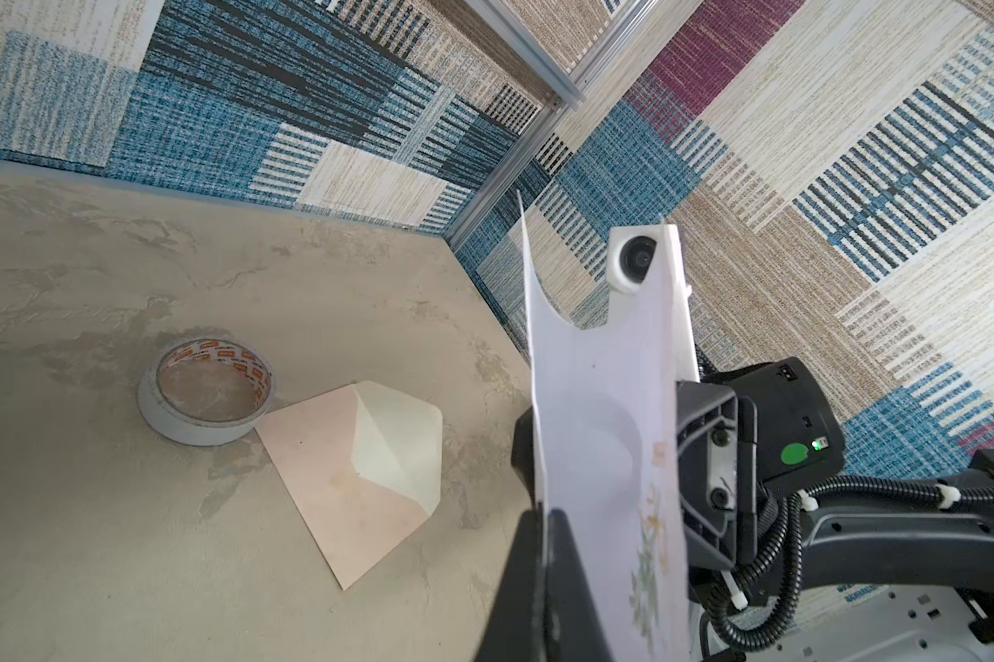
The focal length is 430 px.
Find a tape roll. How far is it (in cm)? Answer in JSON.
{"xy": [185, 428], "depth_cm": 32.9}
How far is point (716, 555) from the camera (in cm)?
16.0
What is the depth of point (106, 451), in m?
0.302
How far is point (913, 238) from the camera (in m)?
0.593
